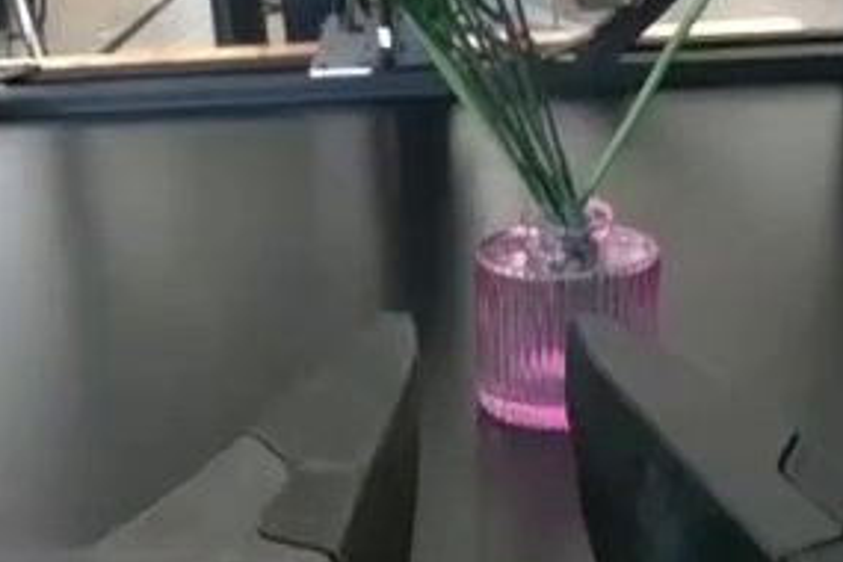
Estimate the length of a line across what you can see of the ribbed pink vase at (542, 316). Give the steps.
Physical size ~ 6.8 cm
Endpoints: (477, 316), (658, 316)
Size in the image = 658 - 477 = 181 px
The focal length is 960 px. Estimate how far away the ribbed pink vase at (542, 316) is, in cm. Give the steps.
Depth = focal length * physical size / size in the image = 960 * 6.8 / 181 = 36.1 cm
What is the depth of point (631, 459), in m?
0.083
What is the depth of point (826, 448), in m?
0.348
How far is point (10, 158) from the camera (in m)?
0.671
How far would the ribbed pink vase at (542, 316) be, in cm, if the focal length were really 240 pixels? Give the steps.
Depth = focal length * physical size / size in the image = 240 * 6.8 / 181 = 9.0 cm
